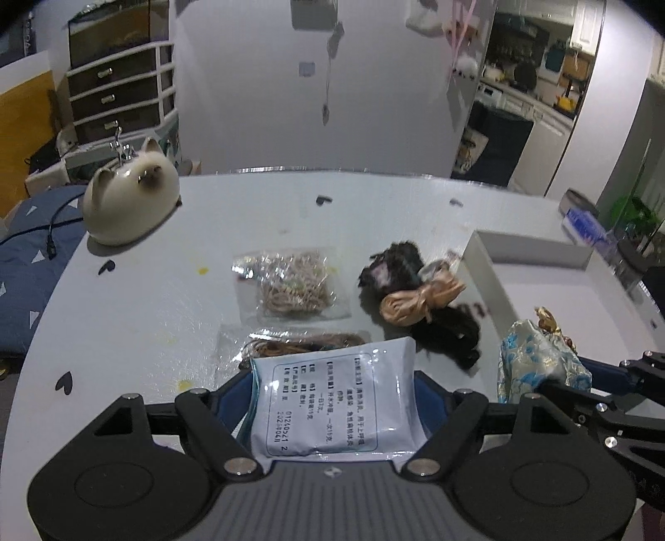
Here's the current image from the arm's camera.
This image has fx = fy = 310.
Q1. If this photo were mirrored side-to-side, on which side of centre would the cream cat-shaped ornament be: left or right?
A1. right

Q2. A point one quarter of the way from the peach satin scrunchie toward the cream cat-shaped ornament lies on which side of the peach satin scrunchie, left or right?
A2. left

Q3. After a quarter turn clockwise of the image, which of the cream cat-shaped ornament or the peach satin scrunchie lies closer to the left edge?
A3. the peach satin scrunchie

